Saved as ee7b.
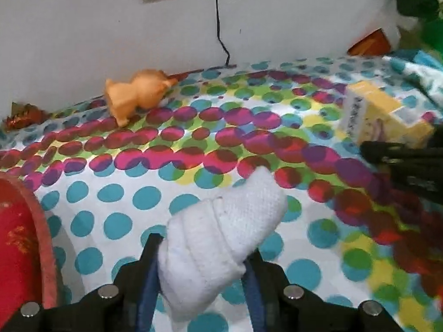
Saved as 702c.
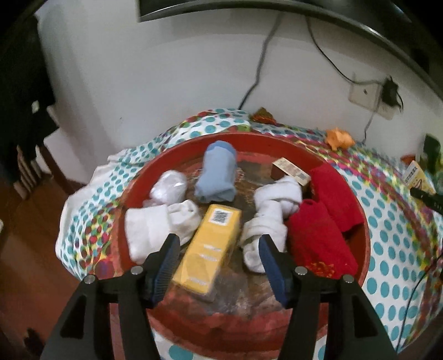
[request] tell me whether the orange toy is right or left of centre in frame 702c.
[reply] Right.
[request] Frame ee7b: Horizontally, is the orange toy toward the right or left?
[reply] Left.
